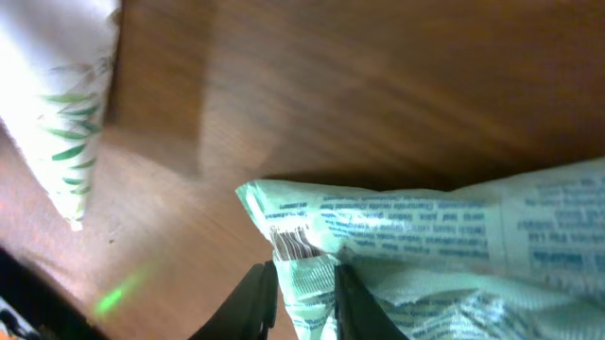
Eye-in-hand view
Less than 4 cm from the camera: is that where the spot at <447, 16> is? (yes/no) -> no
is the spot at <111, 268> nearer to camera compared to the spot at <154, 192>
(yes/no) -> no
what is distance of the spot at <315, 226> to the camera
In cm, please. Leave out the unit. -> 9.9
Which of these two is further from the camera: the spot at <406, 250>, the spot at <139, 120>? -> spot at <139, 120>
From the spot at <406, 250>, how far is the spot at <315, 226>? In cm, please. Leave out the unit. -> 2.9
